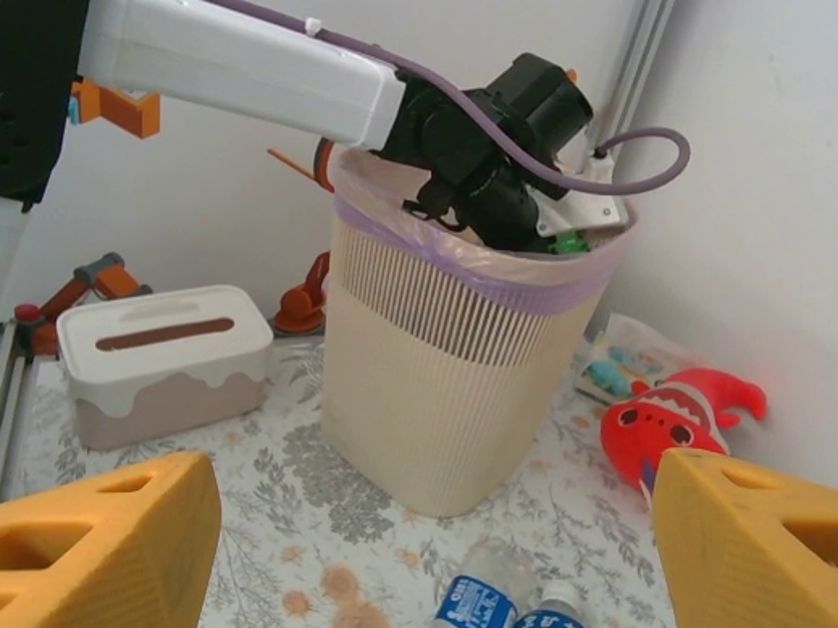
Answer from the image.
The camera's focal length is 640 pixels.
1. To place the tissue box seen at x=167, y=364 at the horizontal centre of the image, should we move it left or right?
right
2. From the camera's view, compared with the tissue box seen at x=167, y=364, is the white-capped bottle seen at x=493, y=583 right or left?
right
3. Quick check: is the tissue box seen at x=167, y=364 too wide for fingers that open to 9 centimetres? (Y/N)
Y
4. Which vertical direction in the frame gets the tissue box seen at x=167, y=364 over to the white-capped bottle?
down
